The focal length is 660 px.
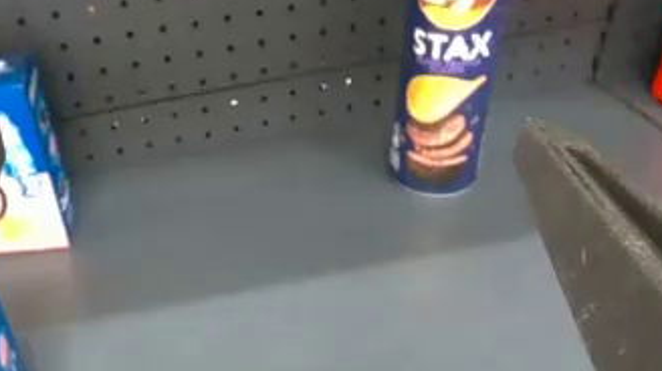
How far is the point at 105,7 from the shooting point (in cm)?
44.9

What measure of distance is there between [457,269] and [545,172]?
351 mm

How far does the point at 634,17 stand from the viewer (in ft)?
2.068

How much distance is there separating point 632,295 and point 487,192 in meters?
0.434

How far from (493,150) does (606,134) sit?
9.4 centimetres

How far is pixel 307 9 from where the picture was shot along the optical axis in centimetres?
50.5

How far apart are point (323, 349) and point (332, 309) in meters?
0.031

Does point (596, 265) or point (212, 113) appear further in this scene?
point (212, 113)

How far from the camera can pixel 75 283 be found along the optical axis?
432mm

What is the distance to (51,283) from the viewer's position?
432mm

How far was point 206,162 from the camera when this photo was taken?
0.539 meters

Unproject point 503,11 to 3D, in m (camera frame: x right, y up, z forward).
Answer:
(0.100, 0.105, 0.428)

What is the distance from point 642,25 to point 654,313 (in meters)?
0.615

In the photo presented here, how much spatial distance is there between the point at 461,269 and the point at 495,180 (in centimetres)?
10.2

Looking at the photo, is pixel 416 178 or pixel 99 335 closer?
pixel 99 335

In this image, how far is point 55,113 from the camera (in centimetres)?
48.4

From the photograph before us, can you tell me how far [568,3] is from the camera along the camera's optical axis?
23.20 inches

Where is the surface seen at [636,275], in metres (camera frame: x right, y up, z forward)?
(0.037, -0.011, 0.091)

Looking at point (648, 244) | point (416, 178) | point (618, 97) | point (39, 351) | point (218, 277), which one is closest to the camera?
point (648, 244)

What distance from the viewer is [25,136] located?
0.388m

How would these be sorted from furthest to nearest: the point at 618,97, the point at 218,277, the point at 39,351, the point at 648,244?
the point at 618,97 > the point at 218,277 > the point at 39,351 > the point at 648,244

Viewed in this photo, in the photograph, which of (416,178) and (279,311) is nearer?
(279,311)

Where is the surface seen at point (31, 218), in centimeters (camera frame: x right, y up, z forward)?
(-20.1, -2.3, 42.8)
